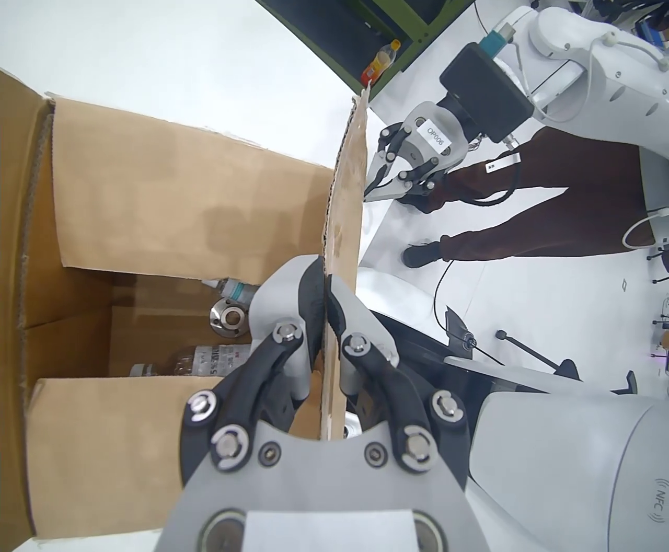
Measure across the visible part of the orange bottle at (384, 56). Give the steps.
Actual size: about 19.2 cm
Opposite edges: (363, 84), (398, 40)
Apparent size = sqrt((398 - 363)^2 + (84 - 40)^2) = 56 px
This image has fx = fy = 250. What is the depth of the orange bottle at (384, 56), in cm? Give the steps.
Depth = focal length * actual size / apparent size = 250 * 19.2 / 56 = 85.7 cm
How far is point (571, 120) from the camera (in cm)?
26.2
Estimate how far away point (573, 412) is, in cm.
27.7
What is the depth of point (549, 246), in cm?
72.0
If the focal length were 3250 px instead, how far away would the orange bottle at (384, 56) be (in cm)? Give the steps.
Depth = focal length * actual size / apparent size = 3250 * 19.2 / 56 = 1114.3 cm
